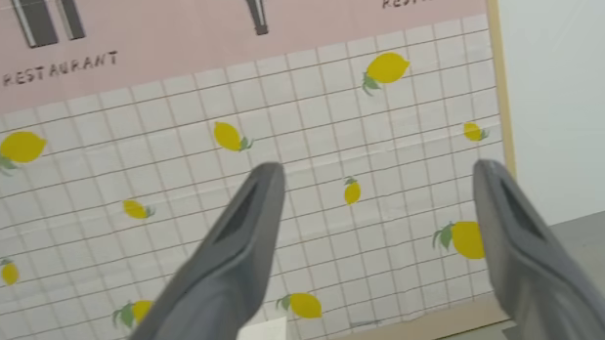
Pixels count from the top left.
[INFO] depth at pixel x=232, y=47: 29 in
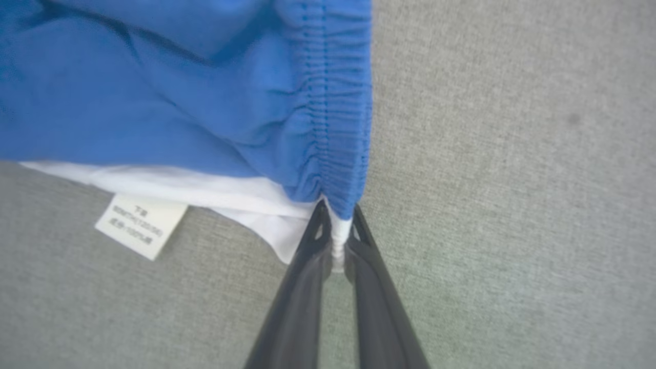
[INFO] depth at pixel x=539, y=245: 5 in
